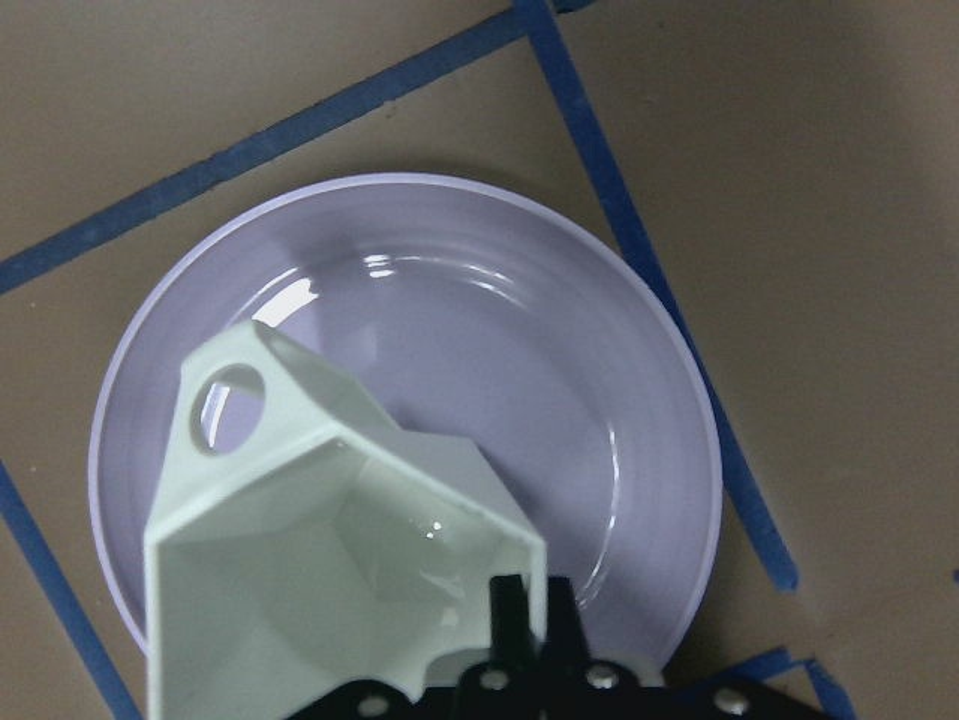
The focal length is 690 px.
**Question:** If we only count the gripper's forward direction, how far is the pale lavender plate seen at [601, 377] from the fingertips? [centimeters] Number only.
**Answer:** 7.3

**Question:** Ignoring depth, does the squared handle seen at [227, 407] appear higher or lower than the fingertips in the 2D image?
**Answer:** Higher.

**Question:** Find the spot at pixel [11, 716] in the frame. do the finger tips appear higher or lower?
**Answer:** Higher.

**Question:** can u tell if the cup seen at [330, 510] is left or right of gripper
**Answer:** left

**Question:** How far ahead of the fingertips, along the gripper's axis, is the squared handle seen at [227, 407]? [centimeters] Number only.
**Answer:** 7.3

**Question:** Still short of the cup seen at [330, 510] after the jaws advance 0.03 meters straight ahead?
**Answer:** Yes.

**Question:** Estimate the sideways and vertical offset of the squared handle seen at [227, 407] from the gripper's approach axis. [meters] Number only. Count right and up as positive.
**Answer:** (-0.097, 0.035)

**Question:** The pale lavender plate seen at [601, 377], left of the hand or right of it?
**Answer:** right

